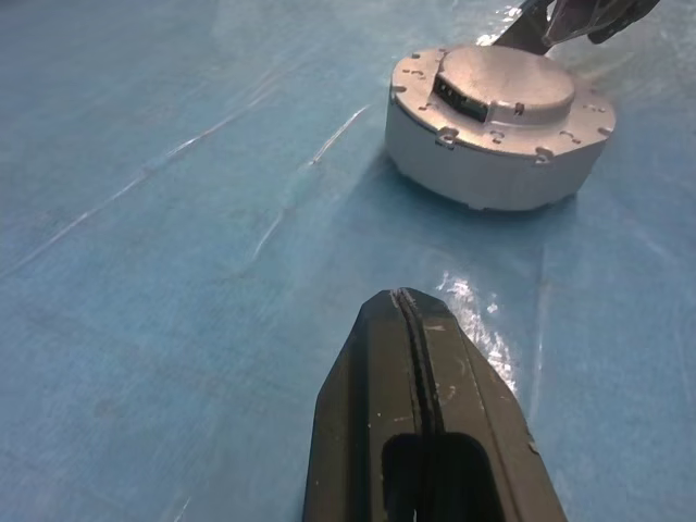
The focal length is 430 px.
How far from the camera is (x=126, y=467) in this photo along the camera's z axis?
0.116 meters

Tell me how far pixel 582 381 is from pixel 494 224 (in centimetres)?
7.6

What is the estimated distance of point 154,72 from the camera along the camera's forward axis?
0.897ft

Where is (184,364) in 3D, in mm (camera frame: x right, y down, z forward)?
(-53, 32, 137)

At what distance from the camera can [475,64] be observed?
0.184 m

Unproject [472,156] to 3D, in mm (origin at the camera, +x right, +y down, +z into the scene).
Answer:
(47, -41, 162)

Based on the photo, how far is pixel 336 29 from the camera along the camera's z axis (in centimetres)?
33.0

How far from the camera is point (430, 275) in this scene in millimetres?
167

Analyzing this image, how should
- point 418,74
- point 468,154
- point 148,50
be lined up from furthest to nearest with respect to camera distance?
point 148,50
point 418,74
point 468,154

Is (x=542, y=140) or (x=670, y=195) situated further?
(x=670, y=195)

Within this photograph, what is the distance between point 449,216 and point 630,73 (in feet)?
0.734

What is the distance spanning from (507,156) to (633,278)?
0.073 metres

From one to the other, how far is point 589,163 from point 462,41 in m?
0.195

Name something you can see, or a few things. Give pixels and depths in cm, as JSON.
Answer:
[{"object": "housing", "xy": [479, 163], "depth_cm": 16.3}]

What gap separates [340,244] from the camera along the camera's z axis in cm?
17.5

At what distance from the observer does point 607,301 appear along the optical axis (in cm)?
16.1

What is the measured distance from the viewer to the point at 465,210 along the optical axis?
0.637 feet

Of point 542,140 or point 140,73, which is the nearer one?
point 542,140
